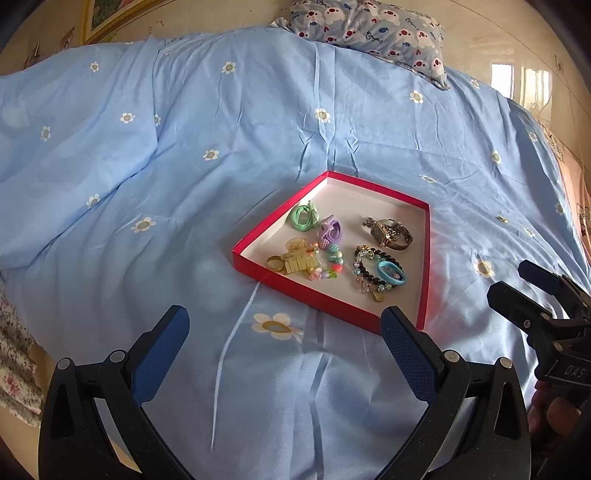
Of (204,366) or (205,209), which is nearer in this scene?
(204,366)

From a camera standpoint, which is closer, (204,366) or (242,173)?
(204,366)

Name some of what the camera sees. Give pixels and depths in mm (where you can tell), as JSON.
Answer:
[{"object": "shallow red tray", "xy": [427, 258], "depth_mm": 249}, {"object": "green hair tie", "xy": [303, 216]}, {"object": "blue tie", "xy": [380, 273]}, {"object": "wristwatch", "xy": [391, 233], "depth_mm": 312}, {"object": "gold hair clip", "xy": [300, 259], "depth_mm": 242}, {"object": "purple hair tie", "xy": [331, 230]}]

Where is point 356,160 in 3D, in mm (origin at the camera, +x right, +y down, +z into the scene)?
(183, -210, 537)

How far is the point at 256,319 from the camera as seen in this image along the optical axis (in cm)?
19.7

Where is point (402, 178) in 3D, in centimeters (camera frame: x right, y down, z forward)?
(27.4, -15.1, 46.6)

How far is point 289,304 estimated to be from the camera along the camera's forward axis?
0.221m

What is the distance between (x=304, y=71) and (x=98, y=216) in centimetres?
64.4

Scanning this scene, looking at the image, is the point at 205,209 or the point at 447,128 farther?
the point at 447,128

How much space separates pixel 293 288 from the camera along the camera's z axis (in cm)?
21.5

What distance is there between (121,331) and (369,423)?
0.258m

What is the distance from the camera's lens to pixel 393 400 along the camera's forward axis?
13.3 cm

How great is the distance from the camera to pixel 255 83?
0.529 metres

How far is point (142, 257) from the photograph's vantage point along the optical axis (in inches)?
11.32

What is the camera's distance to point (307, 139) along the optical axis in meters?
0.557

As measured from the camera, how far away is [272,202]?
36.4cm

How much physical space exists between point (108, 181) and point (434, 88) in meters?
0.992

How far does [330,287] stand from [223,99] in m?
0.617
